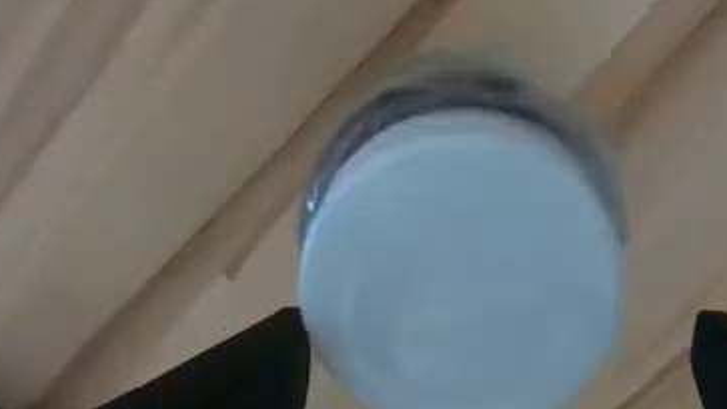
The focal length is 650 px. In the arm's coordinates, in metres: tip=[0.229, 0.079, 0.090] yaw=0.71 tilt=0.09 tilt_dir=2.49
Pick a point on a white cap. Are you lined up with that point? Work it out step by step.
White cap: at (461, 291)
Going straight down, the gripper lands at: (515, 345)
Error right in the picture ≈ -0.009 m
Error up in the picture ≈ 0.014 m
Picture right, in the arm's axes = (cos(yaw), sin(yaw)) = (cos(0.71), sin(0.71)) = (0.758, 0.652)
Picture up, in the arm's axes = (-sin(yaw), cos(yaw)) = (-0.652, 0.758)
Move = error right × picture right + error up × picture up = -0.009 × (0.758, 0.652) + 0.014 × (-0.652, 0.758) = (-0.016, 0.005) m
Goal = tip + move = (0.229, 0.079) + (-0.016, 0.005) = (0.213, 0.084) m
Length of the move = √((-0.016)² + 0.005²) = 0.017 m
Lined up (within 0.02 m)? 0.017 < 0.02, so yes
